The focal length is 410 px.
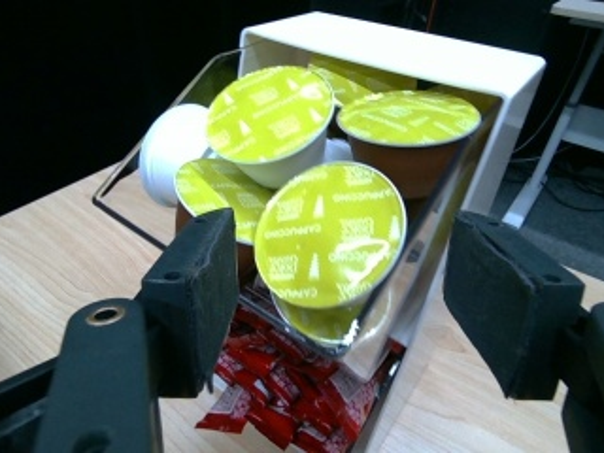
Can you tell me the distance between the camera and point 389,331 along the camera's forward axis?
194 millimetres

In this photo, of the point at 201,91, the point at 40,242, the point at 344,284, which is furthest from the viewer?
the point at 40,242

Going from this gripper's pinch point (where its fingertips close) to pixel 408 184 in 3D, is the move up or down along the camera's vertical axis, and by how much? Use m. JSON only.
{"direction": "up", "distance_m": 0.022}

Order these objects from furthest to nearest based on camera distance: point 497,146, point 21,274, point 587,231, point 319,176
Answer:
point 587,231 > point 21,274 > point 497,146 > point 319,176

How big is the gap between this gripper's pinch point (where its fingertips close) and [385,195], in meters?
0.03

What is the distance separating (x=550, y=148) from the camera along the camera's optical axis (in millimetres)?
1588

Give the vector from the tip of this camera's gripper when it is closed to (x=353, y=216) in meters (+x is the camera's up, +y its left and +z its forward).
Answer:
(0.010, -0.006, 0.020)

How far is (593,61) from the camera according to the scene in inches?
54.08

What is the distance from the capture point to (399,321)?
201 millimetres

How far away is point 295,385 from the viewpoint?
8.76 inches

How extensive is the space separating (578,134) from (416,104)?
175.0cm

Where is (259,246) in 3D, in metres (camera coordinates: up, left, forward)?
(-0.007, 0.015, 0.144)

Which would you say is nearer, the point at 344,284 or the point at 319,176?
the point at 344,284

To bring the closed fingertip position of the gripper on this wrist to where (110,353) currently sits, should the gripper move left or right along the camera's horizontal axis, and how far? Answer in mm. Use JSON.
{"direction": "left", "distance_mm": 39}

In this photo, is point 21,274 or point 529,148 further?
point 529,148

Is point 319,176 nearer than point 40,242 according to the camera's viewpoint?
Yes

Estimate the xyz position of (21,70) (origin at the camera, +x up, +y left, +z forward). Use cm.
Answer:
(37.8, 68.0, 100.0)

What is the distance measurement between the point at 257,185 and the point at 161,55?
132.4cm

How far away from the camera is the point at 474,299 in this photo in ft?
0.29

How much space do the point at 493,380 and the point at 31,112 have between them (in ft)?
3.93

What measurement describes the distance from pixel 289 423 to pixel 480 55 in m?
0.20

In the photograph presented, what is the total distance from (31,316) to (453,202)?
0.37m

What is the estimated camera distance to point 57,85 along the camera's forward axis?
1.08 meters

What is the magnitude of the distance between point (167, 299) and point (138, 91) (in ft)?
4.58

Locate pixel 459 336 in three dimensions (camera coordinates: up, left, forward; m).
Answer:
(-0.099, -0.142, 0.366)

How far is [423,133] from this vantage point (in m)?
0.14

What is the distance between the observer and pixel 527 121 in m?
1.73
